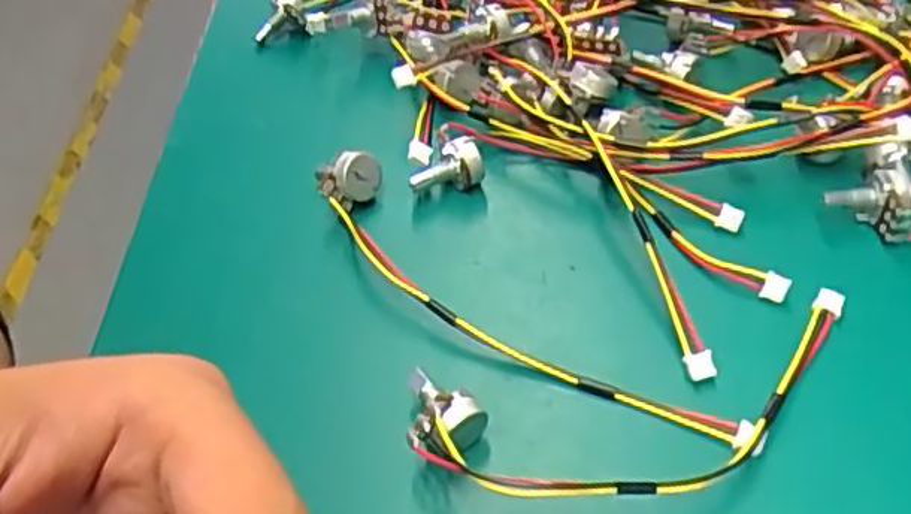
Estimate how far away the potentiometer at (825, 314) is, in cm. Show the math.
Opposite edges: (408, 442), (820, 348)
True size ≈ 10.9 cm
Size in the image = √((820 − 408)² + (442 − 348)²) = 423 px
Focal length ≈ 910 px
Distance from the camera = focal length × true size ÷ size in the image = 910 × 10.9 ÷ 423 = 23.4 cm
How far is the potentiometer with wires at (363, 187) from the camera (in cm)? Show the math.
Opposite edges: (442, 147), (739, 447)
True size ≈ 12.4 cm
Size in the image = √((739 − 442)² + (447 − 147)²) = 422 px
Distance from the camera = focal length × true size ÷ size in the image = 910 × 12.4 ÷ 422 = 26.7 cm
